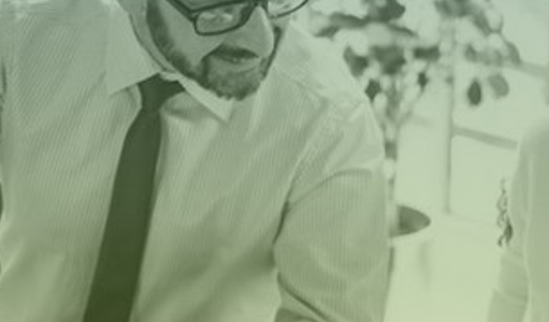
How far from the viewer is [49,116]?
198 centimetres

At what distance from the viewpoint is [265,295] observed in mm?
1945

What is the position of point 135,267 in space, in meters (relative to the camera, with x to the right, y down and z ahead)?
(-0.17, 0.13, 1.97)

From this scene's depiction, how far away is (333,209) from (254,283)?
152 millimetres

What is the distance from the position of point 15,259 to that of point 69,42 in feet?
0.94

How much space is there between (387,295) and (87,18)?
49 centimetres

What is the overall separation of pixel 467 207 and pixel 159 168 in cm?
38

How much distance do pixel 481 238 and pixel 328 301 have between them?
0.65ft

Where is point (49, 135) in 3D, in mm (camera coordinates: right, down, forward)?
(-273, -30, 1981)

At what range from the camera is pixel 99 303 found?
6.54 feet

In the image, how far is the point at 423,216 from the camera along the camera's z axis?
72.2 inches

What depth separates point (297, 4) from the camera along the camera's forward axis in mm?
1818

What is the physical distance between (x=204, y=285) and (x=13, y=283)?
0.26 meters

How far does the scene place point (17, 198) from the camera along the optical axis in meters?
2.01

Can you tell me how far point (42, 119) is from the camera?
198 centimetres

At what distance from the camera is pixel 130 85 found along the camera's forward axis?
6.37 feet

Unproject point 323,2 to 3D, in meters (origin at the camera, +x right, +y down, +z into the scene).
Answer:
(0.05, -0.18, 1.81)

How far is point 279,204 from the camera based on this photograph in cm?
190
